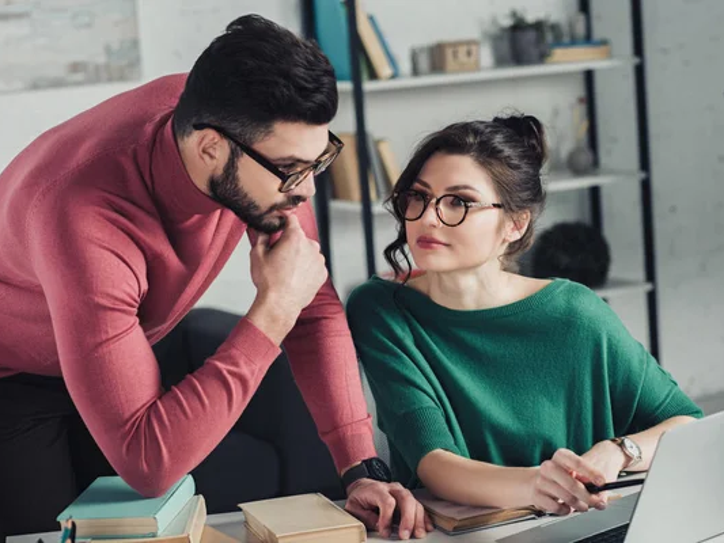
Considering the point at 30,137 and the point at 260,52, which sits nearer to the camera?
the point at 260,52

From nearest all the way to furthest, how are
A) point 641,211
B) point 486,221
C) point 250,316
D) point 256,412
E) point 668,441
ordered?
point 668,441, point 250,316, point 486,221, point 256,412, point 641,211

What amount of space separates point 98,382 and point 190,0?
2566mm

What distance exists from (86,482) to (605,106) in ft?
9.88

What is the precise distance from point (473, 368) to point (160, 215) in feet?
1.89

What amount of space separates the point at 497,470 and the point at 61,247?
0.68 m

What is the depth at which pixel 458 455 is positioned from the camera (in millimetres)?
1640

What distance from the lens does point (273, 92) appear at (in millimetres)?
1378

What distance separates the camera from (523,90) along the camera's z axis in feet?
13.7

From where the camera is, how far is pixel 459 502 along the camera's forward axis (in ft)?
5.00

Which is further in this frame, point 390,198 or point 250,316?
point 390,198

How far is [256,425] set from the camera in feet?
10.4

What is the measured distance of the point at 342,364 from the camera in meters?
1.70

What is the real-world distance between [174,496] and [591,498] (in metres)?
0.53

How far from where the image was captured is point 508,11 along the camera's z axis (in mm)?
4095

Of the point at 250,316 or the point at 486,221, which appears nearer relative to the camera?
the point at 250,316

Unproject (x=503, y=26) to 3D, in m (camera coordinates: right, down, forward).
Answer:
(0.53, -0.92, 4.09)

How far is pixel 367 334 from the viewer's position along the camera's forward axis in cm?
180

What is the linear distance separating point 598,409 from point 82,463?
34.0 inches

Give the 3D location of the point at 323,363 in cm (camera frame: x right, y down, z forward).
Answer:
(-6, 14, 169)

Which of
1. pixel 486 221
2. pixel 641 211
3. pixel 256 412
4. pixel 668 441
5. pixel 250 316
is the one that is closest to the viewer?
pixel 668 441

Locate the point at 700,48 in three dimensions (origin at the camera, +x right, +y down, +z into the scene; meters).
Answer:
(1.33, -0.88, 4.28)

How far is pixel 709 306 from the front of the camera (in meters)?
4.46
